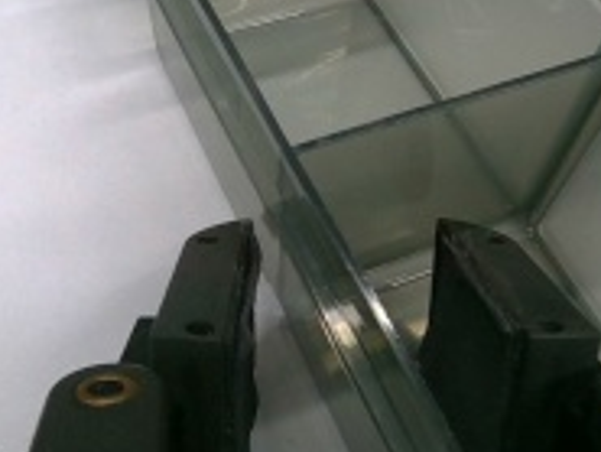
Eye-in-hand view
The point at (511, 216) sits 12 centimeters from the camera.
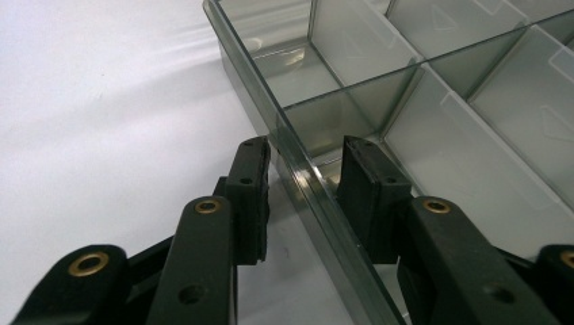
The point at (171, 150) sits 12 centimeters from the camera.
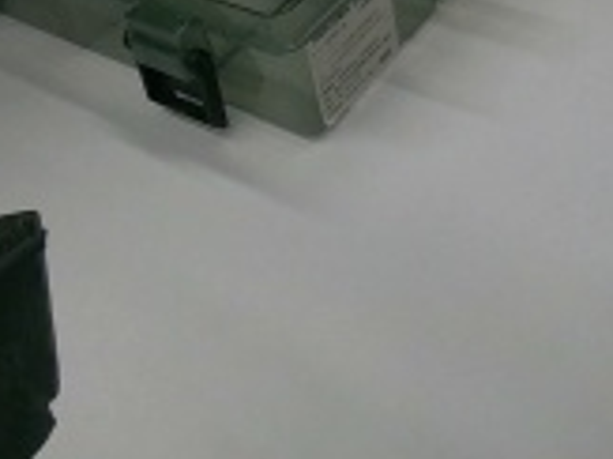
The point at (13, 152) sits 24 centimeters from the camera.
